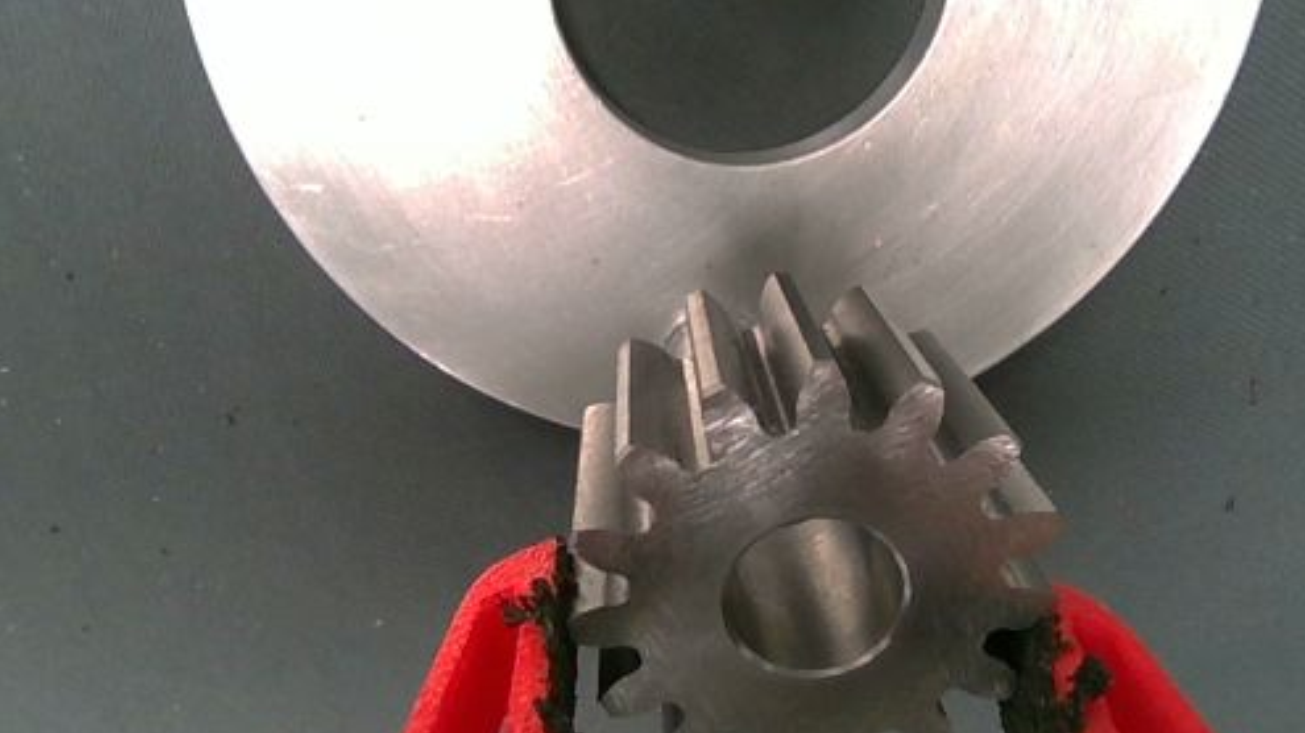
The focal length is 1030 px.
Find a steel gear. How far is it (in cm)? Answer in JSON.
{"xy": [810, 515], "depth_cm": 8.2}
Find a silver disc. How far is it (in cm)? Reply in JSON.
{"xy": [417, 119], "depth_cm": 12.9}
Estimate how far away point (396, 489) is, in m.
0.159
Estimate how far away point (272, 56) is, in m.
0.125
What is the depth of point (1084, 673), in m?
0.080
